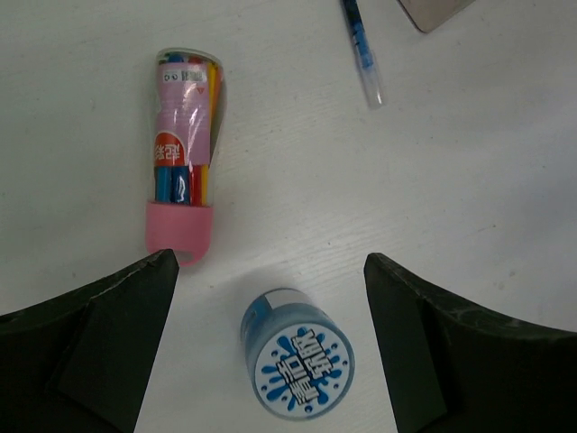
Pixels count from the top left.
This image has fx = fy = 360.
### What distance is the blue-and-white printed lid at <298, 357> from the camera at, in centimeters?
Roughly 20.9 centimeters.

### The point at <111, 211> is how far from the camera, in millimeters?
248 millimeters.

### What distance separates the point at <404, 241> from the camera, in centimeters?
Around 29.4 centimeters.

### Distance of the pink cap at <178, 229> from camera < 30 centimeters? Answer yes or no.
Yes

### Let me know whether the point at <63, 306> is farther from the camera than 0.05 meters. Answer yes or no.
Yes

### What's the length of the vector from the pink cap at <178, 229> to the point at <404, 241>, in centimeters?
~18.2 centimeters

